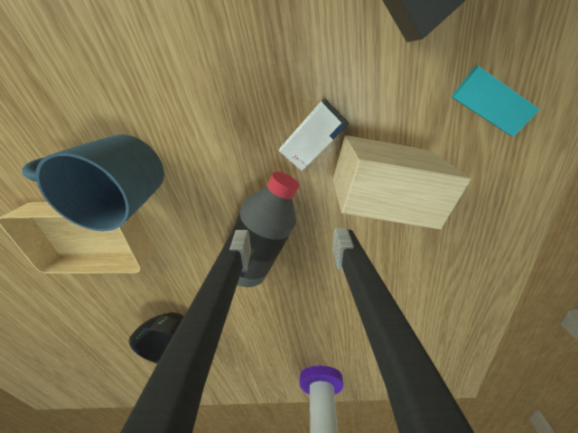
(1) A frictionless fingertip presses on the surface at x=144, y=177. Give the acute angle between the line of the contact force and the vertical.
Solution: 87 degrees.
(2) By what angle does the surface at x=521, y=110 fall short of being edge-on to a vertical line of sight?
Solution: 90 degrees.
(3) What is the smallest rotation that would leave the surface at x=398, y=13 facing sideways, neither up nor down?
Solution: 0 degrees.
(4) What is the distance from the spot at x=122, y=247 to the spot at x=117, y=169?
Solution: 17.9 cm.
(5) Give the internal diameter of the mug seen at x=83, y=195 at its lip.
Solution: 7.3 cm.
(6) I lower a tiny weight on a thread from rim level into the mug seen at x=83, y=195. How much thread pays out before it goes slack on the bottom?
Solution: 6.9 cm.
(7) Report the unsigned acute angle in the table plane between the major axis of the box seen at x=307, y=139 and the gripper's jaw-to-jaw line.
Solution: 47 degrees.
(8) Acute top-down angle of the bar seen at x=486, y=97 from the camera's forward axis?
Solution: 68 degrees.
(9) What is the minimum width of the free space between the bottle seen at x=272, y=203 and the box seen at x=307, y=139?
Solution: 1.1 cm.
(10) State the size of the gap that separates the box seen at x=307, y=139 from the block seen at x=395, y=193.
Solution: 0.8 cm.
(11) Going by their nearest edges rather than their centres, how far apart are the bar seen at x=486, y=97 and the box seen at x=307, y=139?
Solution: 9.5 cm.
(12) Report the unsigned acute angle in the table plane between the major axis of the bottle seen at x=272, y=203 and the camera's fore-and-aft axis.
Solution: 20 degrees.
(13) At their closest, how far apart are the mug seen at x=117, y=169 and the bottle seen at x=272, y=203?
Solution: 9.4 cm.
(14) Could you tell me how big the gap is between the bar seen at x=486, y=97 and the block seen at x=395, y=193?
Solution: 4.7 cm.
